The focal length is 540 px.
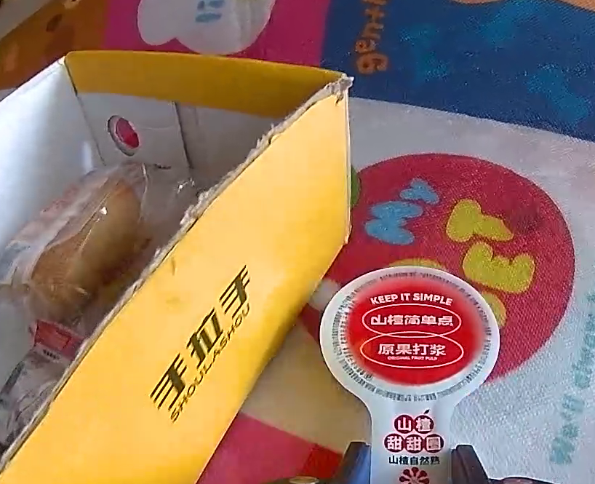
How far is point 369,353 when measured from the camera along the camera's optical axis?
139mm

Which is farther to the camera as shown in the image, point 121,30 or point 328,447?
point 121,30

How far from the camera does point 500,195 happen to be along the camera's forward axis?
24.4 centimetres

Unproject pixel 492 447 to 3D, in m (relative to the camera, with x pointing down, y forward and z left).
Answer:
(0.067, 0.161, -0.063)

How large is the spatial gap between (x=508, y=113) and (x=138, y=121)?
0.620 ft

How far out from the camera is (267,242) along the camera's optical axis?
0.17m

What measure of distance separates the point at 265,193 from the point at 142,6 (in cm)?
30.2

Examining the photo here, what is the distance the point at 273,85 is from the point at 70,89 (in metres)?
0.13

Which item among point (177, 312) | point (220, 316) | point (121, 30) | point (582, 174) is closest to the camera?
point (177, 312)

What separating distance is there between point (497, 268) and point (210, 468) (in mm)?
140

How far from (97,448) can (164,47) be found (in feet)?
1.07

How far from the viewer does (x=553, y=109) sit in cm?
25.7

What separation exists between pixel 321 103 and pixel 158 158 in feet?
0.39

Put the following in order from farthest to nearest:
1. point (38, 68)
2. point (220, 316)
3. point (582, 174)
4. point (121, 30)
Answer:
point (38, 68) → point (121, 30) → point (582, 174) → point (220, 316)

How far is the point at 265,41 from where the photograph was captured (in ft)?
1.10

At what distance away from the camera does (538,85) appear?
0.849ft

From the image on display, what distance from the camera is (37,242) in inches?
8.28

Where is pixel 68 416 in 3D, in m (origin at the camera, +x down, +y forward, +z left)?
(0.036, 0.110, 0.052)

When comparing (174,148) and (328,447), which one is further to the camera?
(174,148)

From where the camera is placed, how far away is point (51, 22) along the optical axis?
44.4 centimetres

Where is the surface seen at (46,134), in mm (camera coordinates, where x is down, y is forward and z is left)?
(-58, 257, 131)

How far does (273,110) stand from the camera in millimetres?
208

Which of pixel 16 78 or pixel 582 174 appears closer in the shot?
pixel 582 174
